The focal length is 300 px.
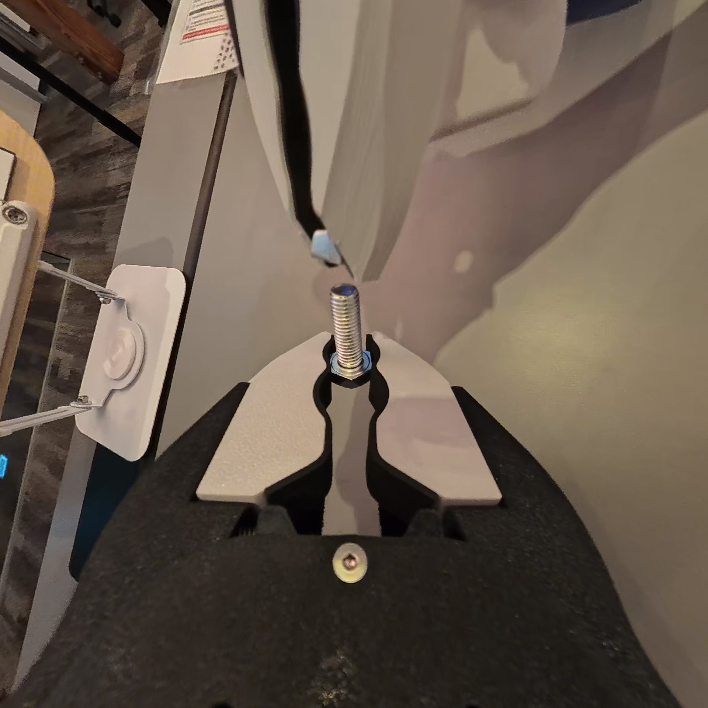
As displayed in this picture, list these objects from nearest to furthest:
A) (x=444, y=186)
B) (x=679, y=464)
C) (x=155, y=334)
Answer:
(x=679, y=464), (x=444, y=186), (x=155, y=334)

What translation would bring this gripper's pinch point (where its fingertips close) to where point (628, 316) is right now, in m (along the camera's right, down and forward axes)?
(0.156, -0.013, 0.023)

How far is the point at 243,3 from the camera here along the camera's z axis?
0.07 meters

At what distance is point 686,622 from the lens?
0.471 ft

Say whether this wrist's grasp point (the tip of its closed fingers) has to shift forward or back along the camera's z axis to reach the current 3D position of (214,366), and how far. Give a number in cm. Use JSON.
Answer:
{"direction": "forward", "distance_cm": 16.0}

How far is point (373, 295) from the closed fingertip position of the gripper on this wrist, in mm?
102

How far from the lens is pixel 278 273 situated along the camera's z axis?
282mm

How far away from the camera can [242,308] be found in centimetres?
29.7

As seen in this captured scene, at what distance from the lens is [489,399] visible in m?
0.19

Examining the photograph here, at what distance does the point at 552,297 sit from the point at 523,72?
152 mm

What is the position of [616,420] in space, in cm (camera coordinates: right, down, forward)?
(14.5, 3.7, 16.4)

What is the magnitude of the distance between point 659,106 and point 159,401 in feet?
1.55

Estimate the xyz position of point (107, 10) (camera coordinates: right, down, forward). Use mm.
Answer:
(-1762, -2452, 2121)

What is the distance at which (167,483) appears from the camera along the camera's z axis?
65 mm

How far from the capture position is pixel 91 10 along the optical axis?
2397 millimetres

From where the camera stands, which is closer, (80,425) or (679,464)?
(679,464)

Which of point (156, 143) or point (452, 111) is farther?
point (156, 143)

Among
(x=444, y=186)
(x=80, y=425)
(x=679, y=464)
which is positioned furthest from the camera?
(x=80, y=425)

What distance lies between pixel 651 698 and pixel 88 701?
0.238 ft

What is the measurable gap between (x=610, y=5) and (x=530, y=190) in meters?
0.12

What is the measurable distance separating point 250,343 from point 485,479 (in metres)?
0.26

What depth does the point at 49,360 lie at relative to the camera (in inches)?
81.04

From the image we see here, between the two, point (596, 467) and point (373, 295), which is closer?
point (596, 467)

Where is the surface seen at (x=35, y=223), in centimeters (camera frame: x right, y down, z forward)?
(-24.0, -9.9, 22.4)

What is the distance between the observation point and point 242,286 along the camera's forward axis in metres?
0.30

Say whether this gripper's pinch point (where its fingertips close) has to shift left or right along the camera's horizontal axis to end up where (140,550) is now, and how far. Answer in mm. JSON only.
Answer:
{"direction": "left", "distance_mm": 37}

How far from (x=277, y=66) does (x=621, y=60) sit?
244 millimetres
